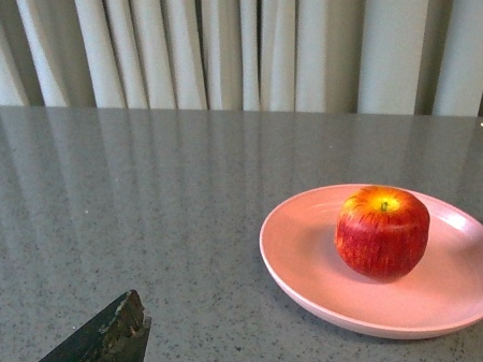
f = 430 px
Left or right: which way does the plate @ (298, 263) travel to reach the apple @ (382, 233) in this shot? right
Is the apple @ (382, 233) too wide for a parallel gripper with a 30 mm stroke? yes
